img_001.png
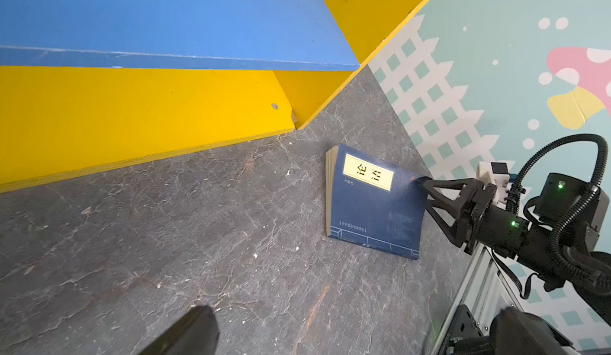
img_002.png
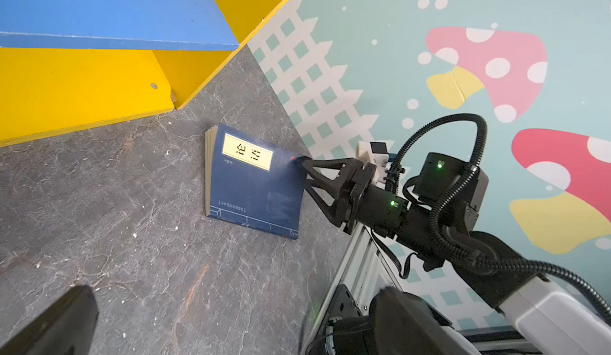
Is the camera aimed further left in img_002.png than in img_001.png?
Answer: no
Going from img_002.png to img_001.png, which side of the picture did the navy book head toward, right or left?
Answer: right
